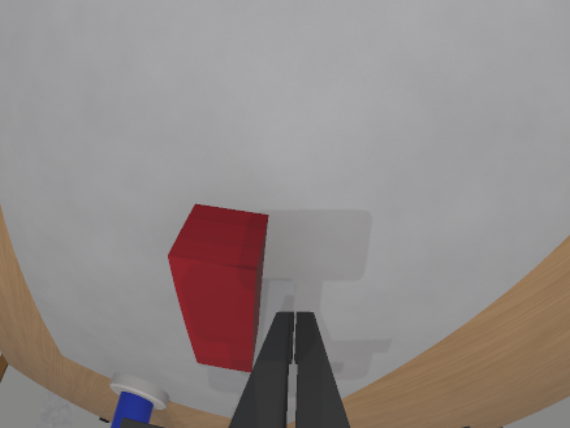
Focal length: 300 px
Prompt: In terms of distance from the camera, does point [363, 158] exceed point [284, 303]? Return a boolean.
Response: false

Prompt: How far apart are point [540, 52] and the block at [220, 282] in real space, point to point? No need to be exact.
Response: About 172 millimeters apart.

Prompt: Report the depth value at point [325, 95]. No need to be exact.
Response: Its depth is about 110 millimeters.

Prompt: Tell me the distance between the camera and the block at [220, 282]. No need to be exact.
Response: It's 125 millimeters away.

